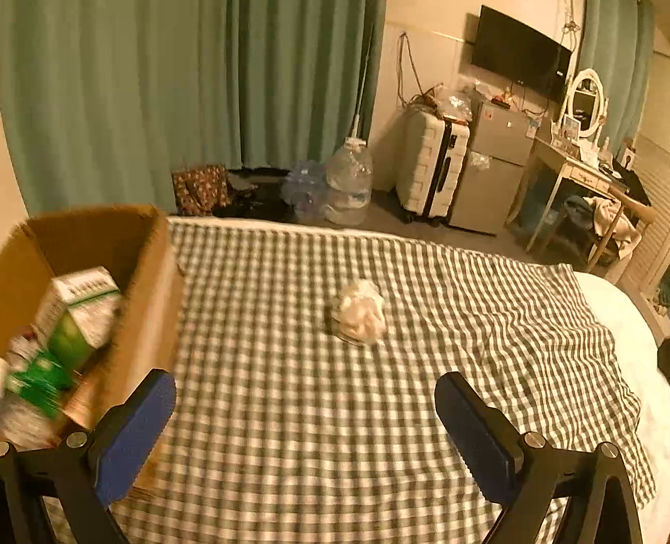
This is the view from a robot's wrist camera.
**What is the distance between point (369, 514) and point (448, 201), measured point to point? [centimetres]**
173.8 cm

**depth of point (303, 298)
[centimetres]**
I'd estimate 42.2 cm.

**What depth does the camera see point (404, 114) at? [centimetres]**
That's 178.0 cm.

**Between point (194, 514) and point (404, 114), what's the distance? [centimetres]**
About 207.5 cm.

**Give the depth of point (553, 173) relative to the camera. [centimetres]**
Roughly 153.1 cm from the viewpoint.

**Distance of point (194, 514) from camera < 48 cm? Write 1 for yes and 0 for no.**
1

**Please compute the straight-line distance between point (553, 173) and point (303, 298). [centimetres]**
Best guess: 190.7 cm.

**Compute the depth of point (369, 514) in camera coordinates. [centimetres]**
I'd estimate 23.0 cm.

